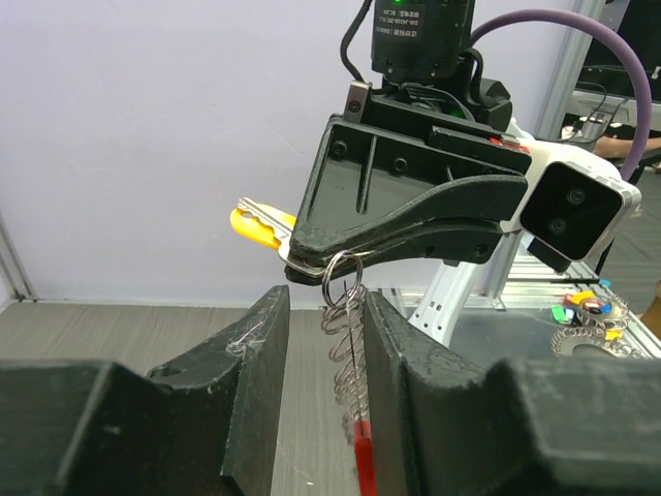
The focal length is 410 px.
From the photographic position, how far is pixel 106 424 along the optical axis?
3.7cm

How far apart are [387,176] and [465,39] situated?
0.421 ft

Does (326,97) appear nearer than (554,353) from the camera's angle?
Yes

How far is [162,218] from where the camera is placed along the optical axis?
0.78 meters

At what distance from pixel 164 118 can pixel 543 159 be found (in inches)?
25.01

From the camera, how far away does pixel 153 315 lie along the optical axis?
0.79 m

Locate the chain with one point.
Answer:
(346, 351)

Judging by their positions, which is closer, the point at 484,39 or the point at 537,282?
the point at 484,39

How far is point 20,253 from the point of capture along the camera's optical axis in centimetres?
80.6

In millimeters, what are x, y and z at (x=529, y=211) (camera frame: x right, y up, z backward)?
(110, 21, -223)

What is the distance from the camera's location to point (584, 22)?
22.9cm

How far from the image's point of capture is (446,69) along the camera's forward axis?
0.25 meters

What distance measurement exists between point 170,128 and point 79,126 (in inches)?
6.05

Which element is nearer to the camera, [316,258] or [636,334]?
[316,258]

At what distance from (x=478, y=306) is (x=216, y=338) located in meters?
0.84

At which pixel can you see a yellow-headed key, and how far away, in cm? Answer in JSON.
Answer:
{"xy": [256, 223], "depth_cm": 15.7}

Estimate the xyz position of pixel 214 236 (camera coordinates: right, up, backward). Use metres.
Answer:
(-0.231, 0.027, -0.801)

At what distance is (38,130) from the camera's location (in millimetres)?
680

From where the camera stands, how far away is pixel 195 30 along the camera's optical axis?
61.0 cm
